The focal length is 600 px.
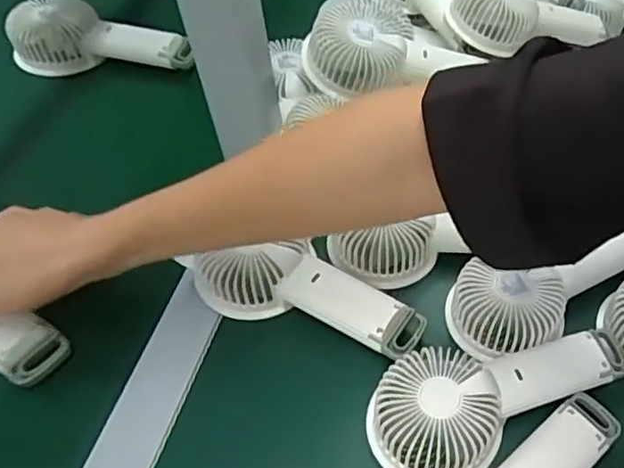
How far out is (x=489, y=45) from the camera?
1.815ft

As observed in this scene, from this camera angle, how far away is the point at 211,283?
460 mm

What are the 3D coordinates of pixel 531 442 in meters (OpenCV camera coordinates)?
(0.139, 0.132, 0.354)

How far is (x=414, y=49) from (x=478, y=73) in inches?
9.27

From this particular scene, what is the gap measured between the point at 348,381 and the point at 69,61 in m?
0.424

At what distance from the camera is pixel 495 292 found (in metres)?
0.413

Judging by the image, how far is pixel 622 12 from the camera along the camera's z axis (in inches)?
24.80

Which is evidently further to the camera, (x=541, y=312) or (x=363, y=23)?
(x=363, y=23)

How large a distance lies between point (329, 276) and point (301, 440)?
0.161 metres

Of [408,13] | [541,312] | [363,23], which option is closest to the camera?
[541,312]

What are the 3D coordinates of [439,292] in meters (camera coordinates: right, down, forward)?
(0.103, 0.047, 0.464)

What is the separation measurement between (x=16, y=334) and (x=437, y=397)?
0.945ft

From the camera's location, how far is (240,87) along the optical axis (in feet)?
1.636

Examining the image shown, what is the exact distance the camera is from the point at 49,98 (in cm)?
69.9

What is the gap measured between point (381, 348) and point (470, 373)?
0.067m

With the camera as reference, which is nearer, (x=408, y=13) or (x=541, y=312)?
(x=541, y=312)

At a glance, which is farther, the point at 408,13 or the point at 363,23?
the point at 408,13

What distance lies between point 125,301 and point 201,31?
7.88 inches

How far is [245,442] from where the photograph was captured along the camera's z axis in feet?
1.698

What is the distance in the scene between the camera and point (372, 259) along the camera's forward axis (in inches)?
18.28

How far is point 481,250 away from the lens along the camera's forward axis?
1.134 feet

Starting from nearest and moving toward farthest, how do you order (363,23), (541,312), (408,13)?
(541,312)
(363,23)
(408,13)

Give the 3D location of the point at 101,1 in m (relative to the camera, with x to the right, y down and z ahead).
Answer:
(-0.346, -0.407, 1.211)
